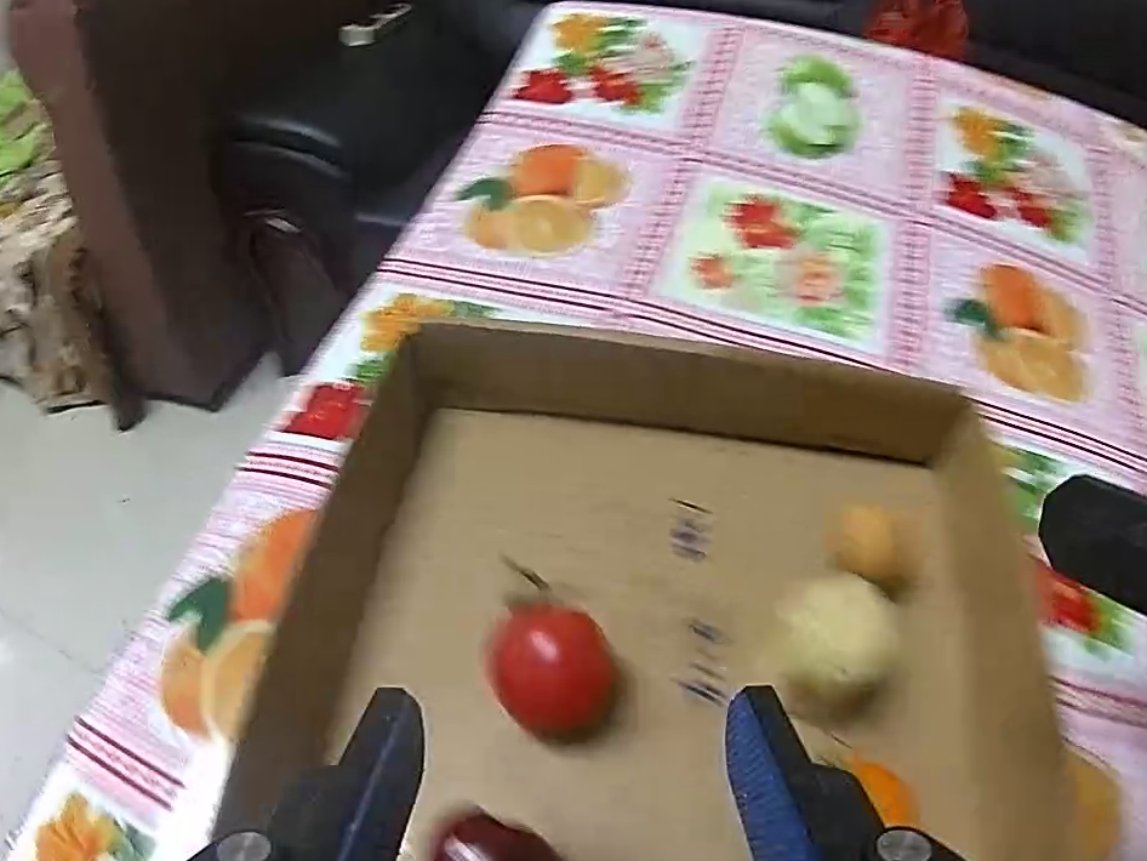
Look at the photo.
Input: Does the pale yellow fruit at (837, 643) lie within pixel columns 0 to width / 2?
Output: no
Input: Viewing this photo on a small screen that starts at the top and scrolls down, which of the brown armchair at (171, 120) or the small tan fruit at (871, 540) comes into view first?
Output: the brown armchair
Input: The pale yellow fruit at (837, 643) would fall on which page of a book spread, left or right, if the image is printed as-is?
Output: right
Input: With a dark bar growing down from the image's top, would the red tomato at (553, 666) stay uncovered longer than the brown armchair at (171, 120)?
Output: yes
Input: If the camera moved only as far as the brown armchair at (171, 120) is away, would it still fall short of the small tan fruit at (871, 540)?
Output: no
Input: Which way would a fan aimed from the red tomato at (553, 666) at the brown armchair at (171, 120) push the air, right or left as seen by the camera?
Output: left
